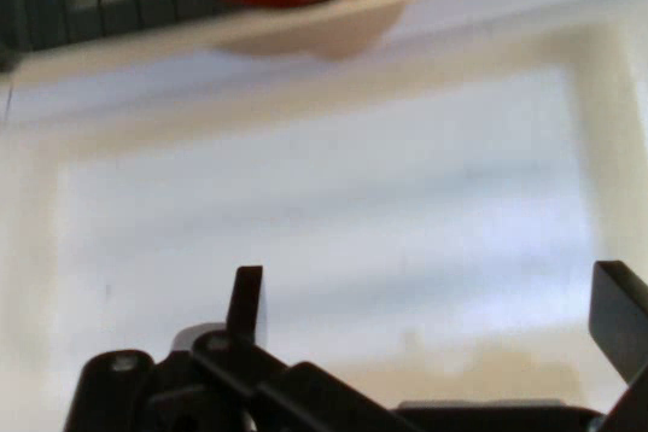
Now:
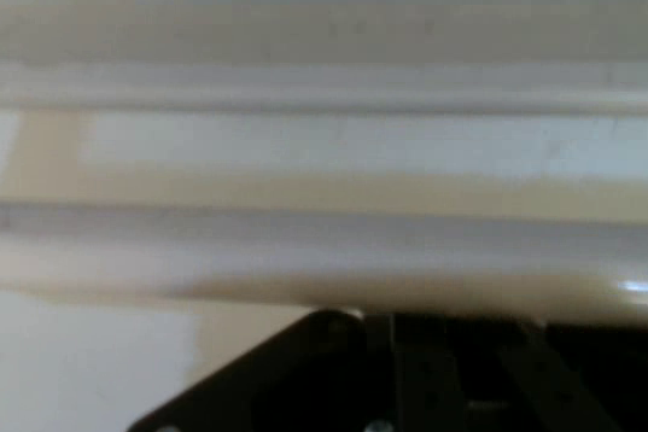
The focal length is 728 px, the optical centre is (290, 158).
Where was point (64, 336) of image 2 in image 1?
out of view
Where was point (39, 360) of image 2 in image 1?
out of view
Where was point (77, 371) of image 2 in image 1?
out of view
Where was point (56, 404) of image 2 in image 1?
out of view
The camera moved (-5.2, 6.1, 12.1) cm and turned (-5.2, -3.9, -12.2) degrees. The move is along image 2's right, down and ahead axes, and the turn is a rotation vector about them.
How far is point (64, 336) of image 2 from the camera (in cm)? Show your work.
In image 1: out of view, so can't triangulate
Estimated depth ≈ 33.9 cm
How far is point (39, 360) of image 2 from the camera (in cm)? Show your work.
In image 1: out of view, so can't triangulate
Estimated depth ≈ 34.0 cm
